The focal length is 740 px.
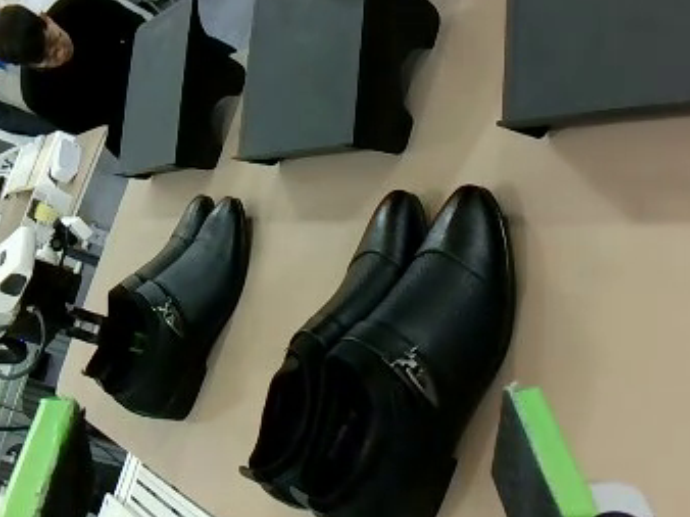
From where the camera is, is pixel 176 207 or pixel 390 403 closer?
pixel 390 403

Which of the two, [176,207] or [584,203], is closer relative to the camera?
[584,203]

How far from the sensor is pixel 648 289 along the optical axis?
0.45m

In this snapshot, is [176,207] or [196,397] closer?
[196,397]

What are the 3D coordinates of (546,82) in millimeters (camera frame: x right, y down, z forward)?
(141, -119, 491)

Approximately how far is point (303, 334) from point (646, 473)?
274mm

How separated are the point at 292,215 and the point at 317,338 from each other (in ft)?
0.90

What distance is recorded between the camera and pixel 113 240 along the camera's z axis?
3.925 ft

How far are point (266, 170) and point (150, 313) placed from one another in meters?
0.23

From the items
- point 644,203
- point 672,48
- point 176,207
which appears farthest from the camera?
point 176,207

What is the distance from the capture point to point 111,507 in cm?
115.1

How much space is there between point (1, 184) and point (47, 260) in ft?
8.28

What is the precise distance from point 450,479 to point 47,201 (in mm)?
1780

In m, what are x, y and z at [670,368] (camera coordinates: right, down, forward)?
(0.199, 0.069, 0.422)

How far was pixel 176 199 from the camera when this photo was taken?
105.4 cm

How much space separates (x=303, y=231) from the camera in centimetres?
77.8

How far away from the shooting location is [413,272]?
0.54m

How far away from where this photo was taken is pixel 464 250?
0.54 m

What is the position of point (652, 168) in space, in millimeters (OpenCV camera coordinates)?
(211, -58, 477)

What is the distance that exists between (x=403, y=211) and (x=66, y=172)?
1680mm

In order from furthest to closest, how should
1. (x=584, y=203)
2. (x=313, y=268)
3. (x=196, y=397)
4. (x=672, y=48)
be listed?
(x=196, y=397), (x=313, y=268), (x=584, y=203), (x=672, y=48)

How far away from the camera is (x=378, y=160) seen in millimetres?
719

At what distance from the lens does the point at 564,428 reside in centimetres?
46.5
